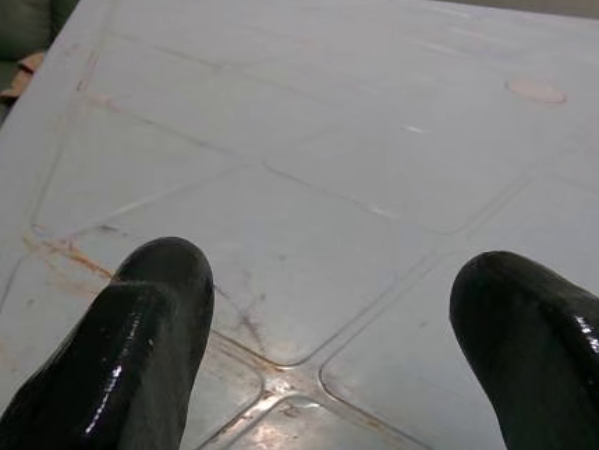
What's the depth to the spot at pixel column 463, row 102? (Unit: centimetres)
43.6cm.
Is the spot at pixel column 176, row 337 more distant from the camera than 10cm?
No.
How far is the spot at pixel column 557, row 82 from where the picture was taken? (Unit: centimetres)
52.0cm.
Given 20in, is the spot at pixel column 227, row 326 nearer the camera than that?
Yes.
